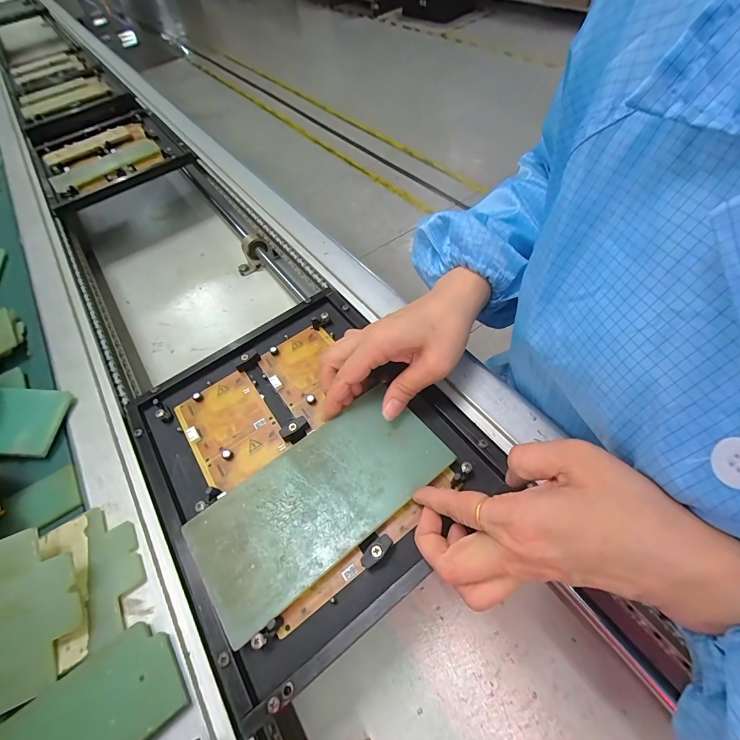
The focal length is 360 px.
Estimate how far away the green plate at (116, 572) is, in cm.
25.3
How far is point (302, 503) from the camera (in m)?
0.265
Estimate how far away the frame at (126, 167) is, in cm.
63.0
